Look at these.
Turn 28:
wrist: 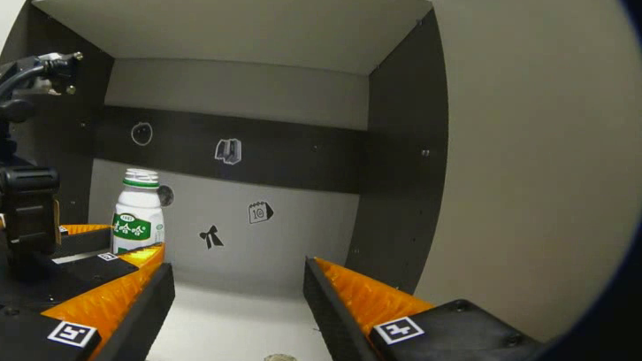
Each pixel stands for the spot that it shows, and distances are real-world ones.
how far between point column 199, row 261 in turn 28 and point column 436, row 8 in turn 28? Approx. 50.3 cm
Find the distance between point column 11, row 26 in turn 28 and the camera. Approx. 11.9 cm
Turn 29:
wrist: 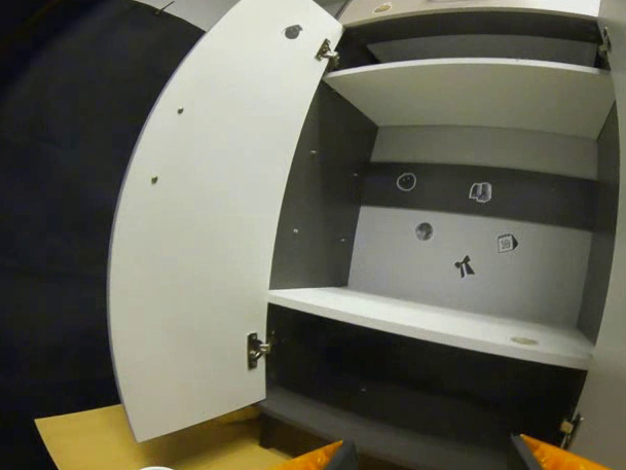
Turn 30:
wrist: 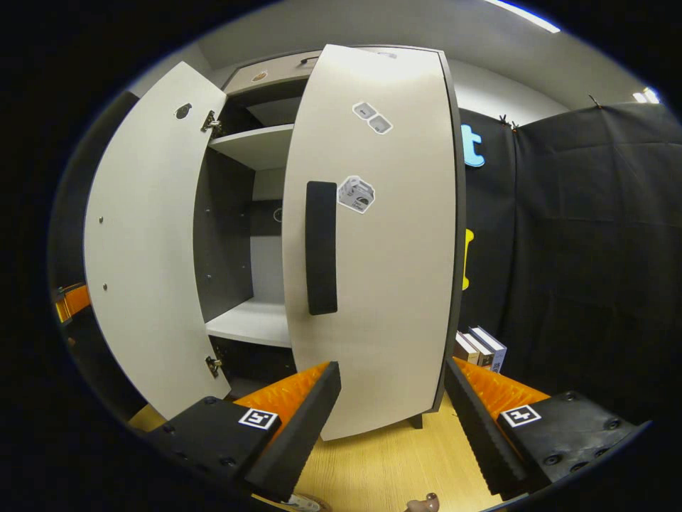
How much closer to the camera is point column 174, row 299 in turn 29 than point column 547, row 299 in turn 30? 26.8 cm
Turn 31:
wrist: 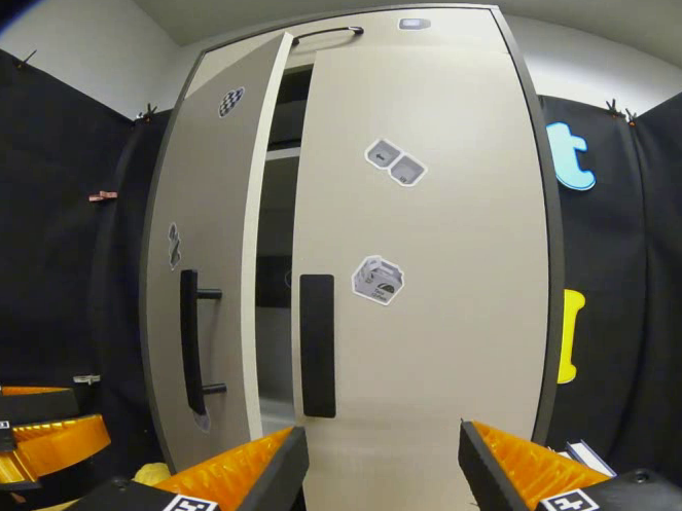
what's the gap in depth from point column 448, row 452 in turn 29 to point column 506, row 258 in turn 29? Approx. 15.3 cm
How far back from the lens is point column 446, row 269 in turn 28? Approx. 19.2 cm
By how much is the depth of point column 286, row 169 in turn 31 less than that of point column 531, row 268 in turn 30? 29.2 cm
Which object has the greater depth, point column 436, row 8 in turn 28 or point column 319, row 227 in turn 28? Point column 319, row 227 in turn 28
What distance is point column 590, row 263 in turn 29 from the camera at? Approx. 40.0 cm
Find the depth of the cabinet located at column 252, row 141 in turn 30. Approx. 40.7 cm
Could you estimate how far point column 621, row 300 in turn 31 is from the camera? Approx. 69.2 cm
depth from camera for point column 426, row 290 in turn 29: Approx. 60.1 cm
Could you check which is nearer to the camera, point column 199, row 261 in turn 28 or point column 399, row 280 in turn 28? Point column 399, row 280 in turn 28
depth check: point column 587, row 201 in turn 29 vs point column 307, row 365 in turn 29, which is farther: Point column 307, row 365 in turn 29
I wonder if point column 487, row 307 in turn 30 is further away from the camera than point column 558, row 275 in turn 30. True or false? True
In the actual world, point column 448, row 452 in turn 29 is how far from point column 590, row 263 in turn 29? Approx. 43.8 cm
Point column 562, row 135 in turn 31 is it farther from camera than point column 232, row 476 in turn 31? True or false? True
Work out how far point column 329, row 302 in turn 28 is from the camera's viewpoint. Approx. 11.3 cm
